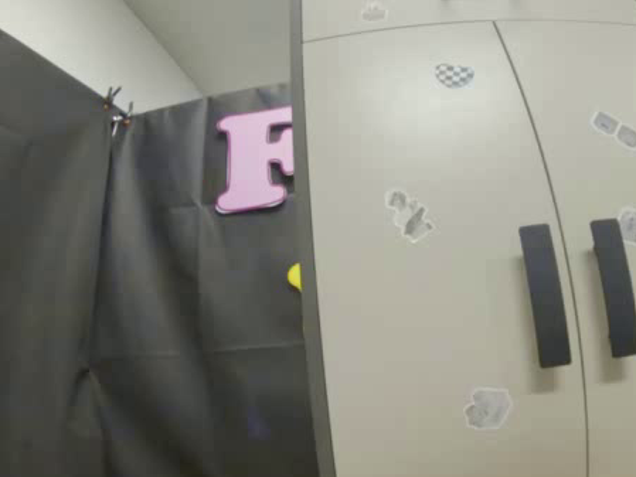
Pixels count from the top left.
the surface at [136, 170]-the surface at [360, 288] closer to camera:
surface at [360, 288]
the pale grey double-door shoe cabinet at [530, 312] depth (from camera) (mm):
416
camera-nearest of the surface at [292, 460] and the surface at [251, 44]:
surface at [292, 460]
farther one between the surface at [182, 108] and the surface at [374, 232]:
surface at [182, 108]
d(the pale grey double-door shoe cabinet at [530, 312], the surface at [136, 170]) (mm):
1176
